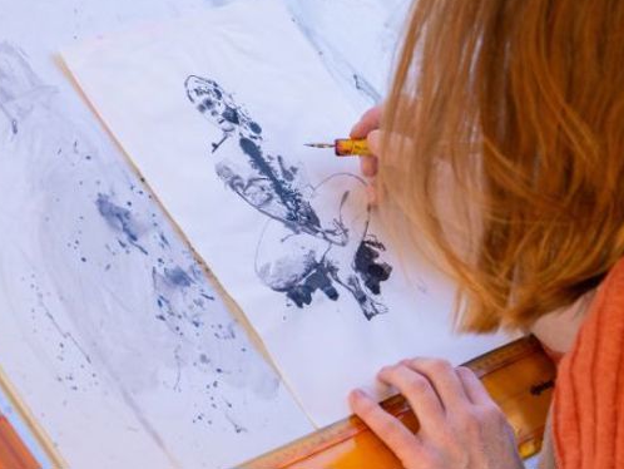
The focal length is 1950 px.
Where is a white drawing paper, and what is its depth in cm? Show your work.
Pixel: (270, 193)
Edge pixels: (153, 28), (390, 363)
Size in the image = √((390 − 153)² + (363 − 28)²) = 410 px
Physical size ≈ 28.0 cm
Depth = focal length × physical size ÷ size in the image = 1950 × 28.0 ÷ 410 = 133.2 cm
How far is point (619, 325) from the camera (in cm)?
106.8
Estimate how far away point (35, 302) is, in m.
1.22
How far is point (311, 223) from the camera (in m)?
1.34
